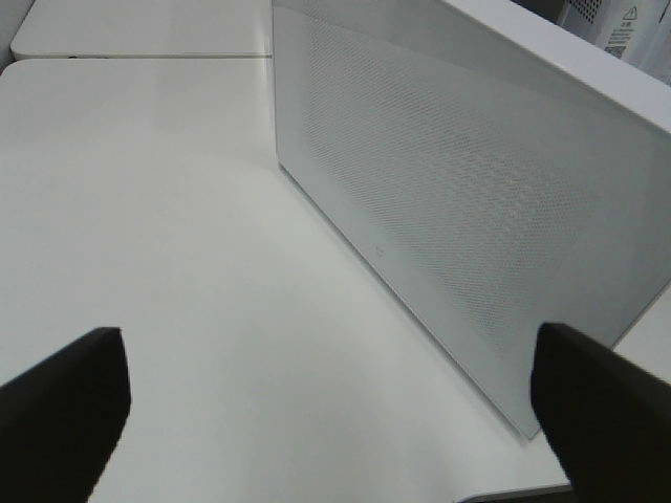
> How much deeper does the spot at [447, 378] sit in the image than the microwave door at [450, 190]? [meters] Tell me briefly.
Estimated 0.06 meters.
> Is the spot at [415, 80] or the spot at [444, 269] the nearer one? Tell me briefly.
The closer one is the spot at [415, 80].
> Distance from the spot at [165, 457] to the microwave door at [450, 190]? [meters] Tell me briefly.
They're about 0.25 meters apart.
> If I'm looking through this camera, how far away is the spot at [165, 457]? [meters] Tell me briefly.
The depth is 0.34 meters.
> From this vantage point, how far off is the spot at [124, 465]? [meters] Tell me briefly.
Roughly 0.34 meters from the viewpoint.
